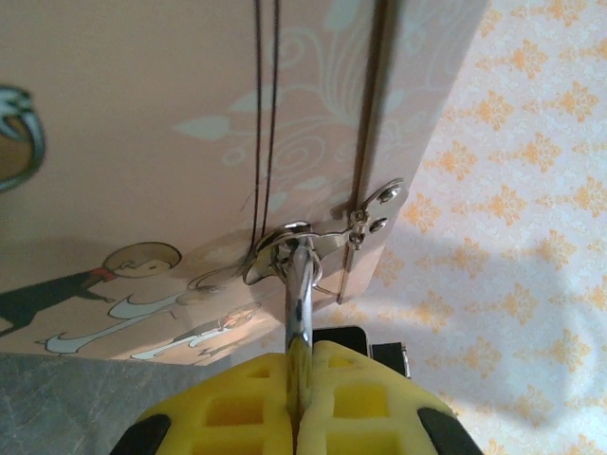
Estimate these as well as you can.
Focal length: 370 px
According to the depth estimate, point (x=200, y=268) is 8.7 cm from the camera.
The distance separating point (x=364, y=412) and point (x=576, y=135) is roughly 63.3 cm.
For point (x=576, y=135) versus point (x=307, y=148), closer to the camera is point (x=307, y=148).
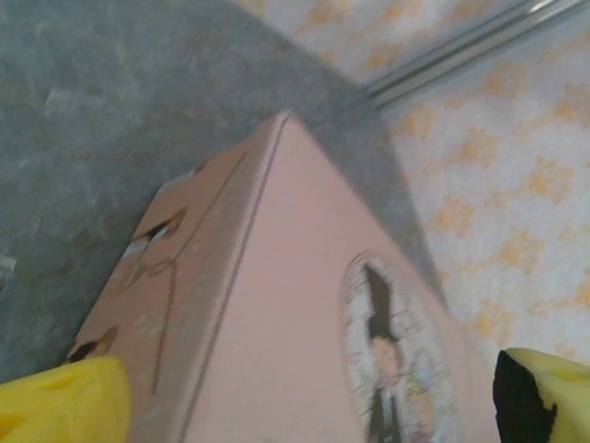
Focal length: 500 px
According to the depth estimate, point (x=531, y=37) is 61.3 cm from the camera.
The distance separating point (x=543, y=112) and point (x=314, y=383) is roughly 55.6 cm.
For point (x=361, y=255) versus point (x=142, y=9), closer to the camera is point (x=361, y=255).
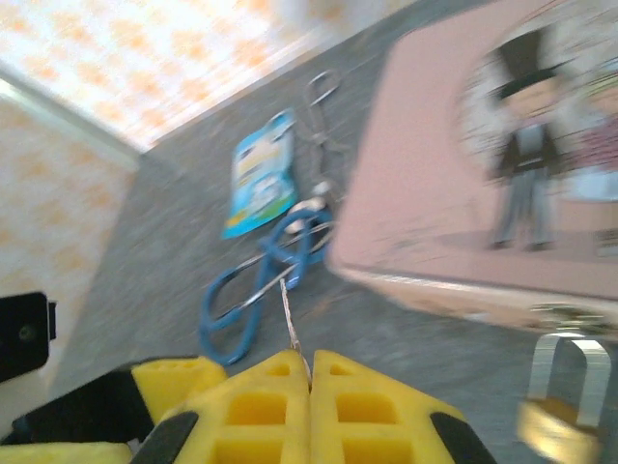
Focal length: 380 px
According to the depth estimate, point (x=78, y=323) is 64.0 cm from the camera.
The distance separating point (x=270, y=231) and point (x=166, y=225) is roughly 24.9 cm.
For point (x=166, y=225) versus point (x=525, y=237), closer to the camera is point (x=525, y=237).
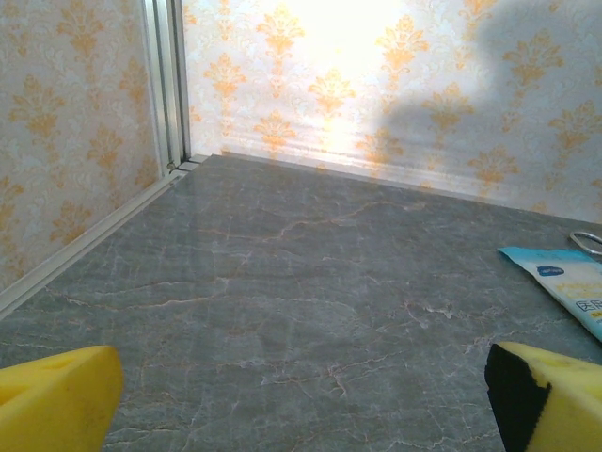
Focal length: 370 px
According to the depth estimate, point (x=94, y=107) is 39.2 cm from the camera.
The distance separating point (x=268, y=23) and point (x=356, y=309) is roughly 35.6 cm.
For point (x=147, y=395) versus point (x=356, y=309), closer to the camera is point (x=147, y=395).
